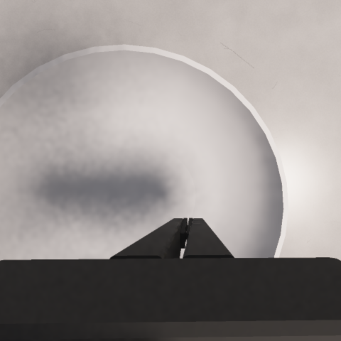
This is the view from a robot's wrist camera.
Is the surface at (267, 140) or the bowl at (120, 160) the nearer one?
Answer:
The surface at (267, 140), by the look of it.
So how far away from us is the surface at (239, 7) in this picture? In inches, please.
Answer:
7.4 in.
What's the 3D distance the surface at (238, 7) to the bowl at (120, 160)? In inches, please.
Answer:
Straight line: 5.6 in.
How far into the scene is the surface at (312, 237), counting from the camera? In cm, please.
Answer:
Roughly 20.1 cm from the viewpoint.
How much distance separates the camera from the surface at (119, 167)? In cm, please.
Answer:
It's 20.5 cm away.
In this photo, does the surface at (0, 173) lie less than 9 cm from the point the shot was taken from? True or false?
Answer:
false
